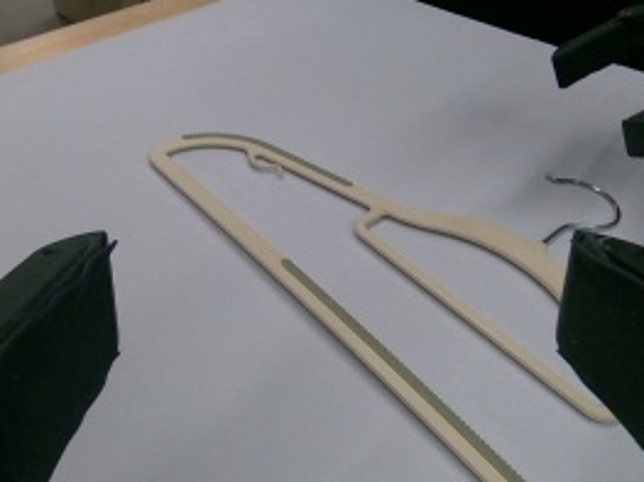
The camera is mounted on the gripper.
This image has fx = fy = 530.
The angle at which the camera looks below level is 44 degrees.
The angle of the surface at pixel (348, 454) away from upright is 90 degrees.
